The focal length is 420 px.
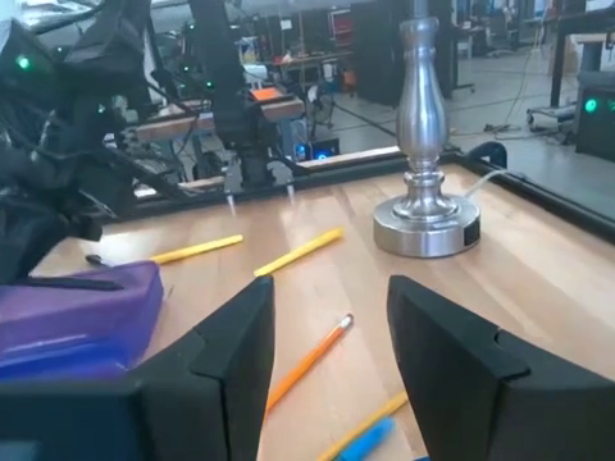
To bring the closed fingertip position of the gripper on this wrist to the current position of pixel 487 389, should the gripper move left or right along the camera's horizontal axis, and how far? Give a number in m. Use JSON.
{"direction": "right", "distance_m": 0.019}

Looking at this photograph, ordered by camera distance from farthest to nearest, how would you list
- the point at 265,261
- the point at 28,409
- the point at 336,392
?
the point at 265,261, the point at 336,392, the point at 28,409

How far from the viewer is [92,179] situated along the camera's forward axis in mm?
402

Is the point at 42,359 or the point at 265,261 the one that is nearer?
the point at 42,359

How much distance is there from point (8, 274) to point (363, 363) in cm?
32.8

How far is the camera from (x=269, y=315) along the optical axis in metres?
0.090

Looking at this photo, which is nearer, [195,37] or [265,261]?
[265,261]

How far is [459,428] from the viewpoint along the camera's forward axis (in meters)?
0.073

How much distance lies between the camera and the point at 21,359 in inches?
12.55

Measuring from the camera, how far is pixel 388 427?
26.1cm

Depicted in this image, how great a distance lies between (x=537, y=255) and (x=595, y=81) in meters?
3.392

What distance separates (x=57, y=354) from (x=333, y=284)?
253mm

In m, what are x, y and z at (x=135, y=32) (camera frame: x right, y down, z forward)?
(-0.192, -0.220, 0.457)

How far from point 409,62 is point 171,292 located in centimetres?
35.6

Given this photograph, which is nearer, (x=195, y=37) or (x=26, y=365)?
(x=26, y=365)

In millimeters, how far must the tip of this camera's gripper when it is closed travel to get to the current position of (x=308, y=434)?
193

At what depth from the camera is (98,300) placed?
444mm

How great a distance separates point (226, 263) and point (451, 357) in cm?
46.0

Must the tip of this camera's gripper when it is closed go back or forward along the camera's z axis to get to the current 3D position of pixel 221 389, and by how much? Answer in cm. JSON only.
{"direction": "back", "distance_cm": 5.2}

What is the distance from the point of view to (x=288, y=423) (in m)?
0.276

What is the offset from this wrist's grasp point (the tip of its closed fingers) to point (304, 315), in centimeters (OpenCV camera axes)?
(-1.1, 6.0, 27.8)

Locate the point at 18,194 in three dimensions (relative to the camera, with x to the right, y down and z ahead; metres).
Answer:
(-0.260, -0.033, 0.366)

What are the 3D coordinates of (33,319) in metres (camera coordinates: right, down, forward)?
(-0.293, 0.095, 0.436)

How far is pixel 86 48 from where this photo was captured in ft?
1.381

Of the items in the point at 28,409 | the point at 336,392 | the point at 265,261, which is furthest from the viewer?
the point at 265,261

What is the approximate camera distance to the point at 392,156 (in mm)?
789

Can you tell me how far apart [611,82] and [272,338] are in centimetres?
373.7
